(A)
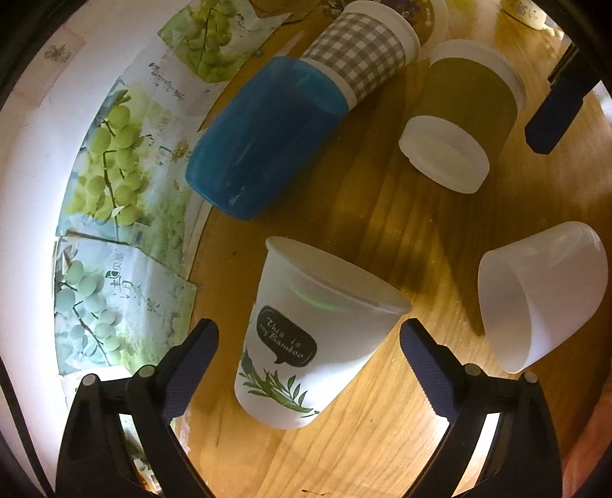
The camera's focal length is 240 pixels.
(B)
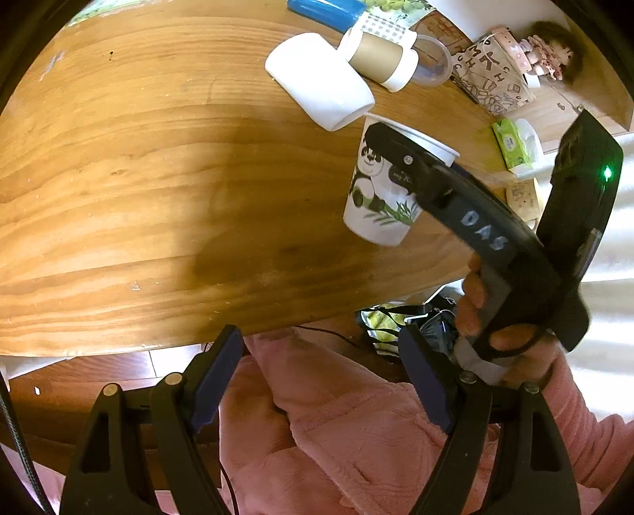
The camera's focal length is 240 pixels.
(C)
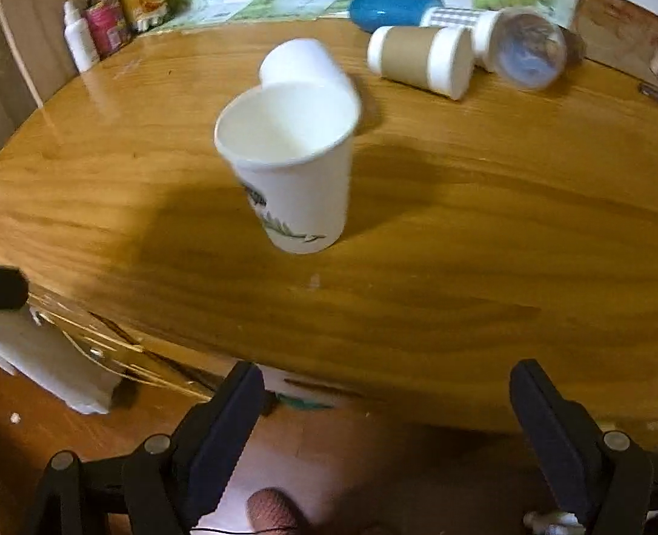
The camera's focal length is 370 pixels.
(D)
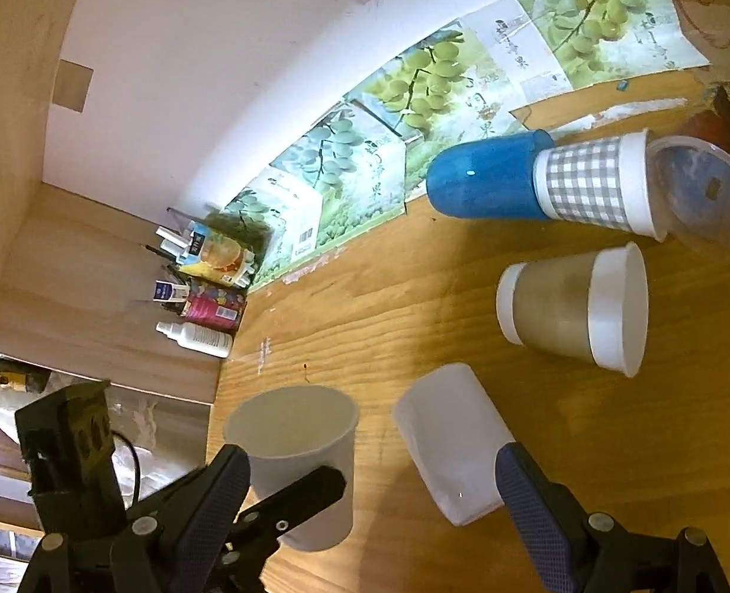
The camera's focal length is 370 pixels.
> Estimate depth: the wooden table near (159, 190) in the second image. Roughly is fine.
It's 14cm away.
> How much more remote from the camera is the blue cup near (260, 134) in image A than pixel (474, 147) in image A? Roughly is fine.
That's about 4cm.
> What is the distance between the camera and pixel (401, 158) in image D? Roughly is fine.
I'd say 42cm.
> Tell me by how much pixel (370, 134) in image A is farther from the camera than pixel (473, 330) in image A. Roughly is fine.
Roughly 3cm.
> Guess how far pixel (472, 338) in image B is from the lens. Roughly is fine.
About 14cm from the camera.
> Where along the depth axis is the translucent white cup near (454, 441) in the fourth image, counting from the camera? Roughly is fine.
Approximately 19cm.
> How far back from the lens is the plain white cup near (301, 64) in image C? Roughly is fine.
The depth is 26cm.
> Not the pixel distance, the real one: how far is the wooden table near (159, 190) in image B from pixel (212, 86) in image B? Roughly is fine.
11cm
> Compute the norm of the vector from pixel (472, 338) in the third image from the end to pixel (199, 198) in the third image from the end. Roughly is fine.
They're about 21cm apart.
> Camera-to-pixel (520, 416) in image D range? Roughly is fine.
That's 22cm.
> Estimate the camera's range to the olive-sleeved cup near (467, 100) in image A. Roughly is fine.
Roughly 8cm.
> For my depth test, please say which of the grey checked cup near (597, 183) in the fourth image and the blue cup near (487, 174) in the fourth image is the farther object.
The blue cup is farther.
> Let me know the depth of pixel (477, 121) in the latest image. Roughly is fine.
Pixel (477, 121) in the latest image sits about 35cm away.
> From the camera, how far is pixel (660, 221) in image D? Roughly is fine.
The depth is 17cm.
